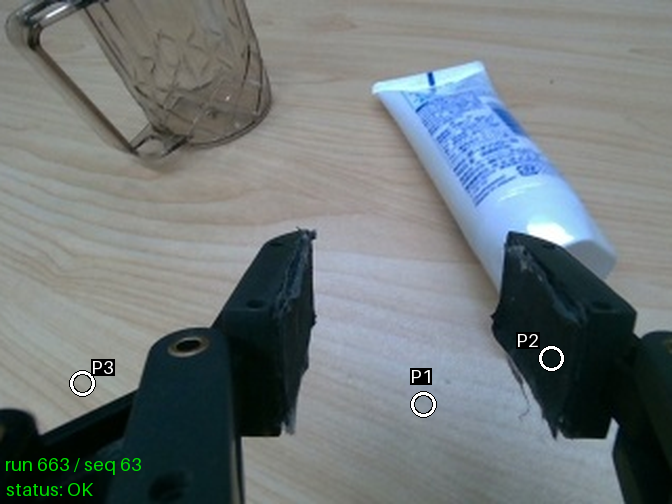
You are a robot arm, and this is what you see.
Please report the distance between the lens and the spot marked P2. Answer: 7.8 cm
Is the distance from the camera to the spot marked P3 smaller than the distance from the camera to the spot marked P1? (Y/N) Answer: N
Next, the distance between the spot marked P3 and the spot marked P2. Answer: 17.1 cm
